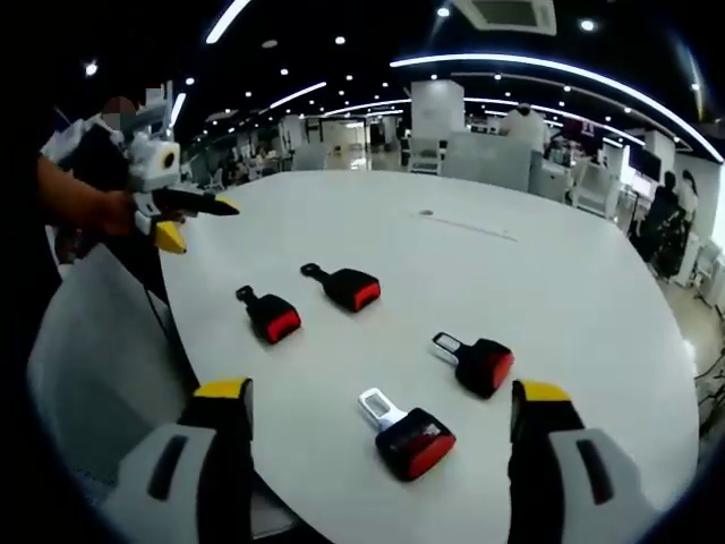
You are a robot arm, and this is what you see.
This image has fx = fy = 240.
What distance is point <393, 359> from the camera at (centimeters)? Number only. 23.9
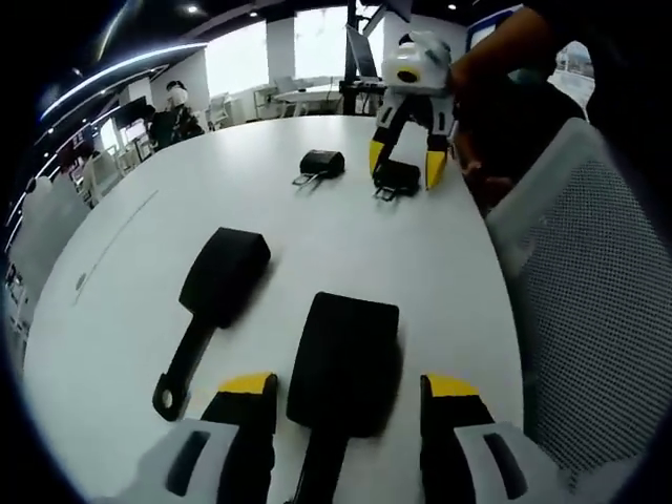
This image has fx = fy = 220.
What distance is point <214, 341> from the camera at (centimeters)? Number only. 13.3
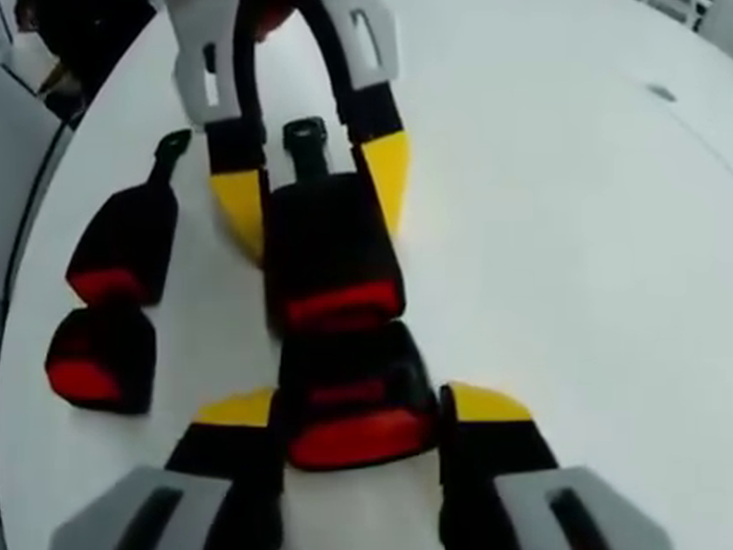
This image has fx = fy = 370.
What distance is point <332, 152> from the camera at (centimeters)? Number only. 21.2
